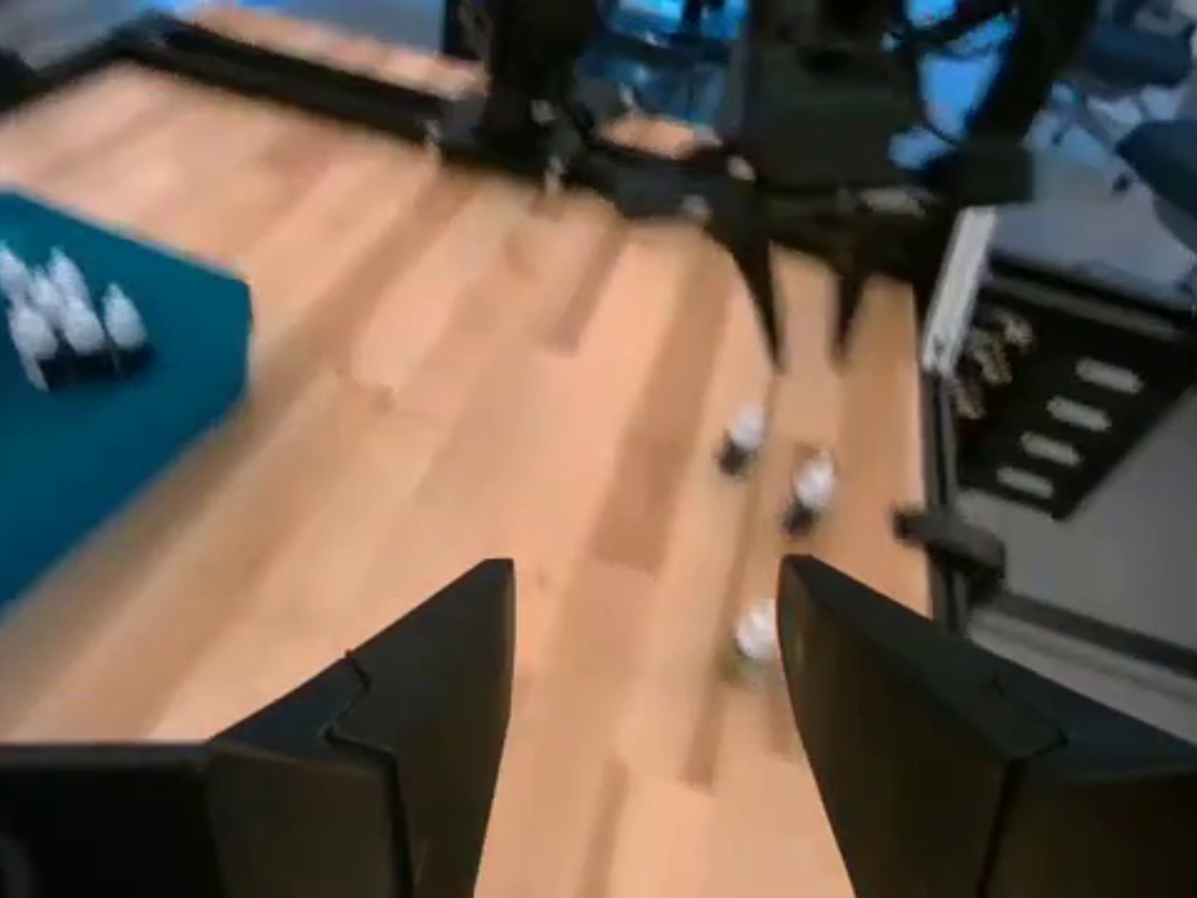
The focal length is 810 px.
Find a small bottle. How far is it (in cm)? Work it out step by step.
Pixel: (741, 440)
Endpoints: (729, 472), (758, 405)
Size in the image = √((758 − 729)² + (472 − 405)²) = 73 px
Physical size ≈ 4.2 cm
Distance = focal length × physical size ÷ size in the image = 810 × 4.2 ÷ 73 = 46.6 cm
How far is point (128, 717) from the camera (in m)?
0.324
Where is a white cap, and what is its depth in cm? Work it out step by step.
Pixel: (120, 320)
Endpoints: (107, 292), (135, 348)
Size in the image = √((135 − 107)² + (348 − 292)²) = 63 px
Physical size ≈ 3.2 cm
Distance = focal length × physical size ÷ size in the image = 810 × 3.2 ÷ 63 = 41.1 cm
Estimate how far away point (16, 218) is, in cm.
45.4
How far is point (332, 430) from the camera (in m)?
0.453
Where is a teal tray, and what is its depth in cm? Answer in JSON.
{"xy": [51, 477], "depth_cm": 33.6}
